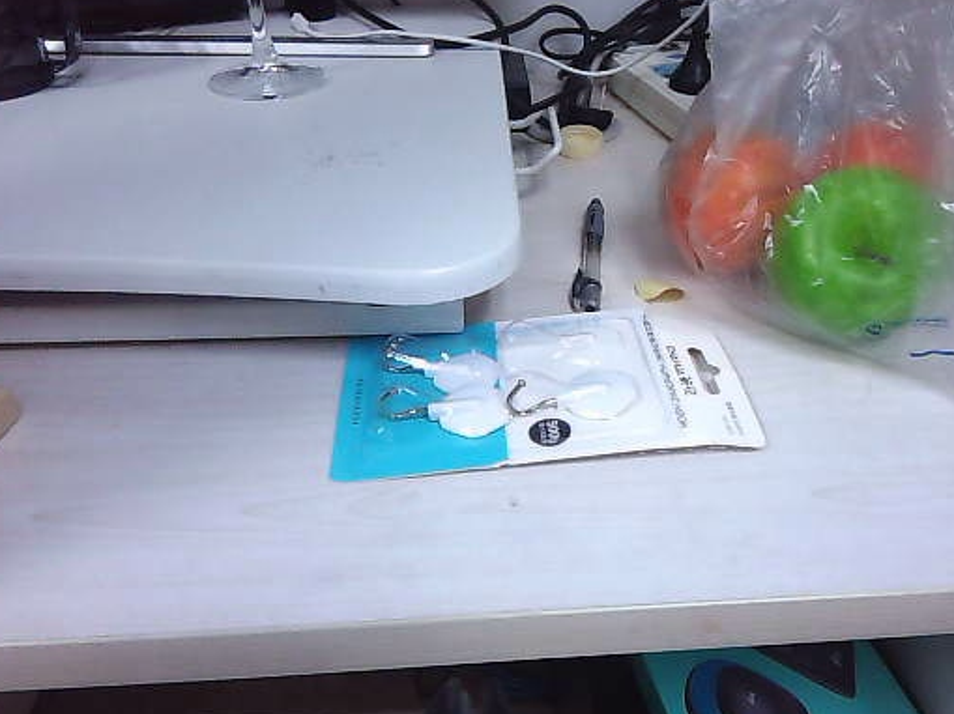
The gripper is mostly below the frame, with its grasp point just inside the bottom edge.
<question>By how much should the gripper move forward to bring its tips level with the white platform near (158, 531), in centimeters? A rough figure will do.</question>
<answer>17</answer>
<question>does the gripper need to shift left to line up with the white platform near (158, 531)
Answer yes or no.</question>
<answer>Yes</answer>
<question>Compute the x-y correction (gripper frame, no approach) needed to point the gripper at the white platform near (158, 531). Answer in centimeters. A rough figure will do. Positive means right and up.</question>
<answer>(-14, -13)</answer>
